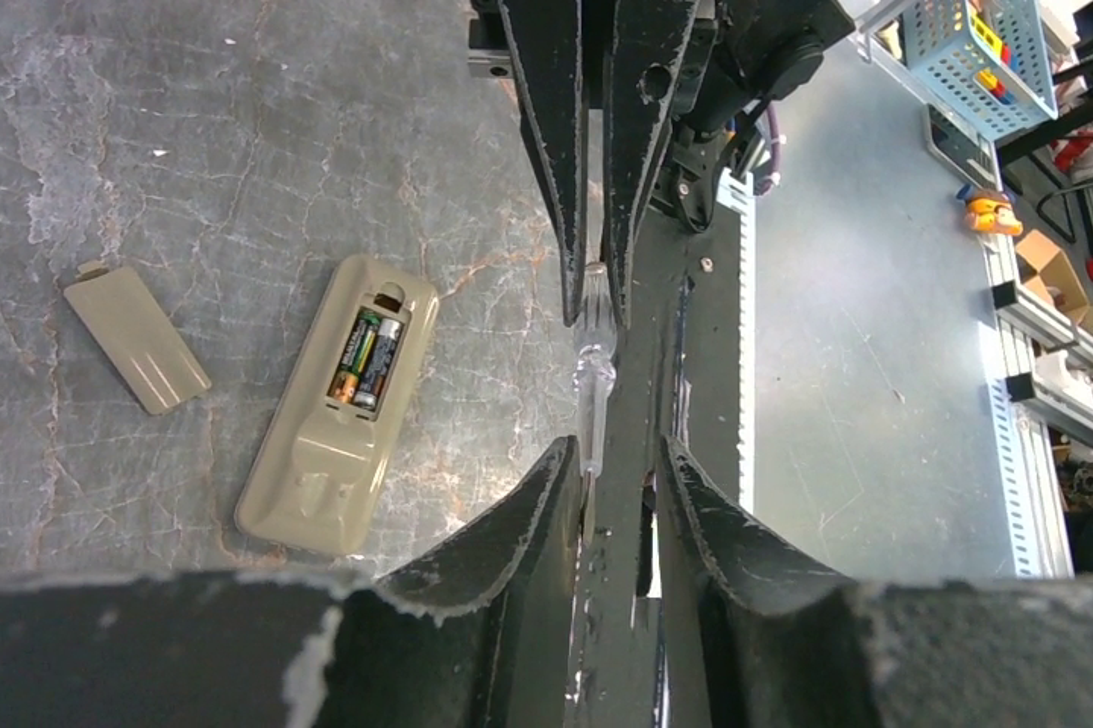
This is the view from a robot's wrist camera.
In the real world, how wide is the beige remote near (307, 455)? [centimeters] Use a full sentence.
For the beige remote near (307, 455), the width is 4.9cm.
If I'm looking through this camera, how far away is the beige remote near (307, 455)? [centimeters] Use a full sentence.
In this image, the depth of the beige remote near (307, 455) is roughly 25.9cm.
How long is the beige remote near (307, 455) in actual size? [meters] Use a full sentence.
The estimate for the length of the beige remote near (307, 455) is 0.129m.
